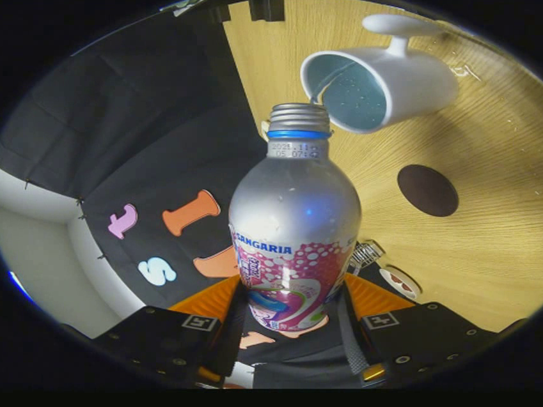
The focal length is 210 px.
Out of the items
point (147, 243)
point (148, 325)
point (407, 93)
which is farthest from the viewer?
point (147, 243)

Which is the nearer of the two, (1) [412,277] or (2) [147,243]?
(1) [412,277]

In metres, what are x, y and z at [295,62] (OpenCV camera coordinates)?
(0.031, -0.241, 0.243)

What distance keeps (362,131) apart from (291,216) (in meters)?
0.094

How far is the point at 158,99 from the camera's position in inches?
23.84

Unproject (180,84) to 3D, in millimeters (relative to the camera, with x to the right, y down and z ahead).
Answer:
(-342, -494, 593)

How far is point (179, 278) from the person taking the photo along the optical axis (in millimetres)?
865

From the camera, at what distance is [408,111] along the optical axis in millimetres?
97

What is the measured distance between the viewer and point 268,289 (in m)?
0.098

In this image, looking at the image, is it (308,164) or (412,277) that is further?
(412,277)

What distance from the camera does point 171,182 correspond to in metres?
0.823

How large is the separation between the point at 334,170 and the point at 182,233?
2.901 ft

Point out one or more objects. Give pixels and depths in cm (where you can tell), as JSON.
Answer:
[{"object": "dark brown round coaster", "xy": [427, 190], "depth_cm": 20.8}, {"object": "small silver screw cap", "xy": [366, 253]}, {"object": "light wooden table", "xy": [509, 219]}]

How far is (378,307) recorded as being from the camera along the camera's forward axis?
8.1cm

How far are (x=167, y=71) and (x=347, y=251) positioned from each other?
798mm

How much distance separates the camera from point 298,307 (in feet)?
0.334

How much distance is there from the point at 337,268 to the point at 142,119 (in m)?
0.879

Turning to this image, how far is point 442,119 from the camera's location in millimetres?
128
